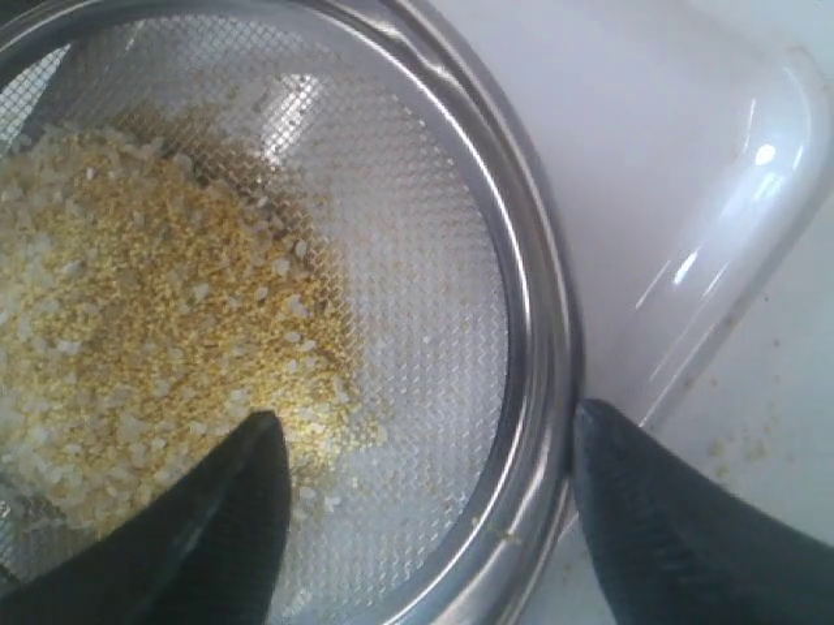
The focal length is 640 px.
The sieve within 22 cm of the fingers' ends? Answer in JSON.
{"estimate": true}
